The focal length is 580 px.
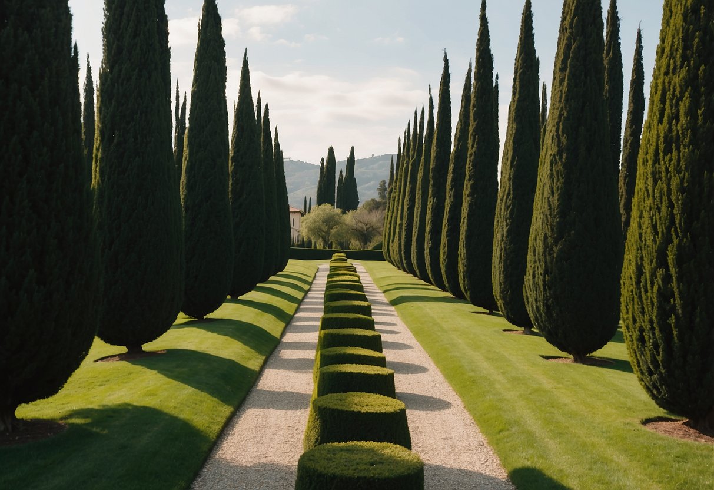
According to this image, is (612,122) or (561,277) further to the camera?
(612,122)

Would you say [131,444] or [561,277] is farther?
[561,277]

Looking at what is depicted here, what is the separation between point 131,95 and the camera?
13.6m

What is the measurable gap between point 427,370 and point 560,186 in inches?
209

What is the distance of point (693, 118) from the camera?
8344mm

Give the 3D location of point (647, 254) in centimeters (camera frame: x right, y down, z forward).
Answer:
(435, 14, 871)

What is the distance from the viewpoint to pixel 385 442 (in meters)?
6.29

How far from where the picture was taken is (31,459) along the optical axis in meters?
7.34

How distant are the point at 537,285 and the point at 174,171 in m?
9.34

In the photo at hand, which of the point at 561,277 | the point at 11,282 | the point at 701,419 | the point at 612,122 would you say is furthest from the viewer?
the point at 612,122

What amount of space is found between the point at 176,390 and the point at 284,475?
411 centimetres

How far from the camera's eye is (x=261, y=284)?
33938mm

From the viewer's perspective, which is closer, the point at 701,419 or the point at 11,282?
the point at 11,282

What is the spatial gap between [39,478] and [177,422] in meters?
2.42

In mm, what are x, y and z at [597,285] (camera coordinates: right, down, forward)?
(5362, 913, 13008)

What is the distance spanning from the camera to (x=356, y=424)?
6.93 meters

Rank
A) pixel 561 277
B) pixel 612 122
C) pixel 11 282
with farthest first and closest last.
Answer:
1. pixel 612 122
2. pixel 561 277
3. pixel 11 282

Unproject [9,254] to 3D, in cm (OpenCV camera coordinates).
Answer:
(-440, 12, 738)

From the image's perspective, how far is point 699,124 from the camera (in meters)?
8.27

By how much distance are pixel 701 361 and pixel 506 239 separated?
34.1ft

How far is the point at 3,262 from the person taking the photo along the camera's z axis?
289 inches

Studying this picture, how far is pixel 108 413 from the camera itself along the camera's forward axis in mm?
9297

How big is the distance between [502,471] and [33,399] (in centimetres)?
653
